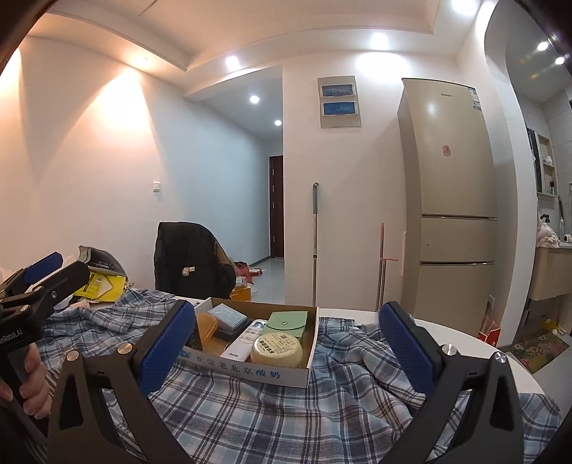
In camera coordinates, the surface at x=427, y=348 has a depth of 63mm.
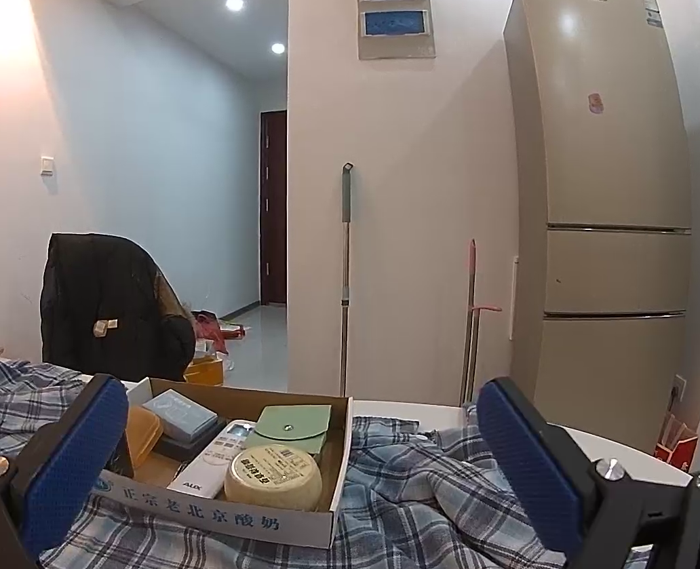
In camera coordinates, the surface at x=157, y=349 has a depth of 1426mm.
